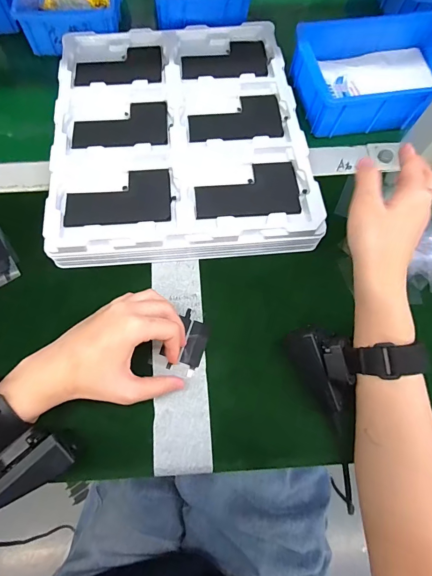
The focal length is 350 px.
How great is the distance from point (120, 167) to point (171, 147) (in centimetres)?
6.0

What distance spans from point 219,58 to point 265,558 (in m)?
0.59

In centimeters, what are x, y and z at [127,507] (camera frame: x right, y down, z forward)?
(-11.4, 27.6, 45.4)

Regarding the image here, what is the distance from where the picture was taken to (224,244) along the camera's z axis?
0.35m

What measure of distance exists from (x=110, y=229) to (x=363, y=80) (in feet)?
1.27

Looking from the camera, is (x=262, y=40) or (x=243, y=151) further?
(x=262, y=40)

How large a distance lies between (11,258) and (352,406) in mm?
358

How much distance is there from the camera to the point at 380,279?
28.7 centimetres

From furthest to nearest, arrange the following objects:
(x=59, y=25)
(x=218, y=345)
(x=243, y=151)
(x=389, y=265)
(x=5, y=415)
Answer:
(x=59, y=25) > (x=243, y=151) > (x=218, y=345) > (x=389, y=265) > (x=5, y=415)

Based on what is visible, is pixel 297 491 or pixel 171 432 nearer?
pixel 171 432

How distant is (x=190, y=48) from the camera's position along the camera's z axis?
433 mm

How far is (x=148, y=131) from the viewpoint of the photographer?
0.38 m

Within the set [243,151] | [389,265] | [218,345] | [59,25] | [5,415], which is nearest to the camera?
[5,415]

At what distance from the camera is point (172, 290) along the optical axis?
1.177 feet

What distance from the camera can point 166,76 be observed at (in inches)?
16.08

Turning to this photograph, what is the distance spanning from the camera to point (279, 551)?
1.365ft

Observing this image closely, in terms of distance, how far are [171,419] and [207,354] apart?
66mm

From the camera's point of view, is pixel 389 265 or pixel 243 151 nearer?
pixel 389 265

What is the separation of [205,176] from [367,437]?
0.908 ft

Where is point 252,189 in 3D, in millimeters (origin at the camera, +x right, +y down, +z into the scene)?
(36, -104, 368)

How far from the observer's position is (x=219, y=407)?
328 mm

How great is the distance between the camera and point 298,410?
12.70 inches

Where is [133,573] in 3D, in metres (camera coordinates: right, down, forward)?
(-0.094, 0.314, 0.402)
